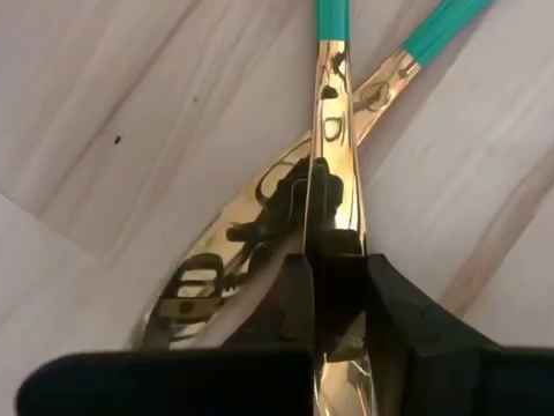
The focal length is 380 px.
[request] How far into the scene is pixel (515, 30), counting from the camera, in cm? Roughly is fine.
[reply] 9 cm.
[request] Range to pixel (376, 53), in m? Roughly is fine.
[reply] 0.10 m.
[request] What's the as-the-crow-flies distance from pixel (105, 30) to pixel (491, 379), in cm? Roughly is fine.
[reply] About 11 cm, straight-line.
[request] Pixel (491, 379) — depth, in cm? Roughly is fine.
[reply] The camera is 4 cm from pixel (491, 379).
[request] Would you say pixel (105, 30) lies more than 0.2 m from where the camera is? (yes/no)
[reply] No
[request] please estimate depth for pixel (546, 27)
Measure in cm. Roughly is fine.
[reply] Approximately 9 cm.
